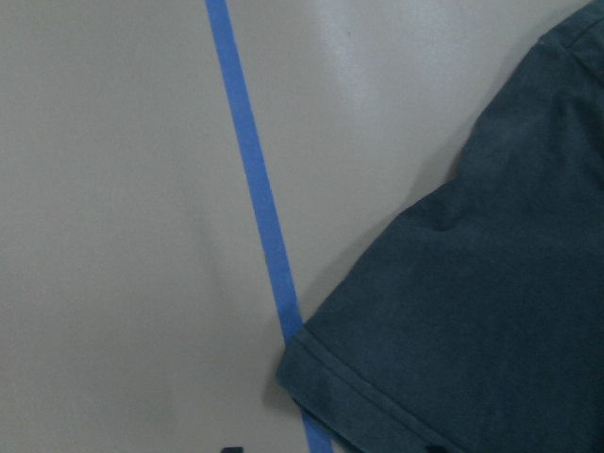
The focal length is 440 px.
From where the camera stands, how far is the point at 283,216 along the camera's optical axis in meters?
0.204

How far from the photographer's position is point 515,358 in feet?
0.667

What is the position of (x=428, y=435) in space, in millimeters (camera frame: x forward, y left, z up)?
(192, -55, -90)

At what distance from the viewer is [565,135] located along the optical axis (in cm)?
22.8

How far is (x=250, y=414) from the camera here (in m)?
0.185

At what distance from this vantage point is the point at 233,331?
7.50 inches

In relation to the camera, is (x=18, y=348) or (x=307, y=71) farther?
(x=307, y=71)

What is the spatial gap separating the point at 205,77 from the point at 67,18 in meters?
0.070

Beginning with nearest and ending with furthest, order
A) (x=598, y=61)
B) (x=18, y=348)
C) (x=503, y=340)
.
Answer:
(x=18, y=348), (x=503, y=340), (x=598, y=61)

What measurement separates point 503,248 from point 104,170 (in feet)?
0.620

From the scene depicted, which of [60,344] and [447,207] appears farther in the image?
[447,207]

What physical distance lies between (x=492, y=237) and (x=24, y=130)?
0.220m

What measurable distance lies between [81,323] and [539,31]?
28.1cm

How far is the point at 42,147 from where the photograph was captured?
0.193m

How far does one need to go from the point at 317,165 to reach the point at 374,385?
0.340 ft

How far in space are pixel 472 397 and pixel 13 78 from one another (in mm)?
252

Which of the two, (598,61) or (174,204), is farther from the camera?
(598,61)

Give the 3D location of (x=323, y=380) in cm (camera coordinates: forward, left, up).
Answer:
(18.8, -0.9, -6.5)

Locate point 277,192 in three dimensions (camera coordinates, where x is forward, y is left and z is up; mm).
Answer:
(205, 11, 17)

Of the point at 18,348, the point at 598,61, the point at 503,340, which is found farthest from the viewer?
the point at 598,61

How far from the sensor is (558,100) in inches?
9.13

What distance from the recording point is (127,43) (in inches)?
8.18

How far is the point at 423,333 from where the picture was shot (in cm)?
19.9
